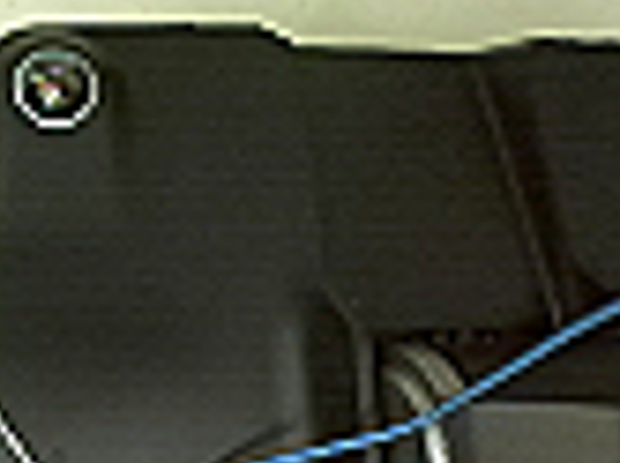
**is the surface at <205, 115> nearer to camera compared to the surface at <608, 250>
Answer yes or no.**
Yes.

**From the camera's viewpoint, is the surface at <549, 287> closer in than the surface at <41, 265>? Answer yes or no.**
No.

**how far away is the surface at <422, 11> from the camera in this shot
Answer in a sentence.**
The surface at <422, 11> lies at roughly 91.2 cm from the camera.

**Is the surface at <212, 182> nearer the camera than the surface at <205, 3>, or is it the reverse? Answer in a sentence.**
When the surface at <212, 182> and the surface at <205, 3> are compared by distance to the camera, the closer is the surface at <212, 182>.

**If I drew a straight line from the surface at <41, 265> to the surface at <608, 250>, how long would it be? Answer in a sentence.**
From the surface at <41, 265> to the surface at <608, 250> it is 41.2 cm.

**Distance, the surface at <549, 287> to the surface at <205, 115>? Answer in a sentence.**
The 3D distance between the surface at <549, 287> and the surface at <205, 115> comes to 28.7 cm.

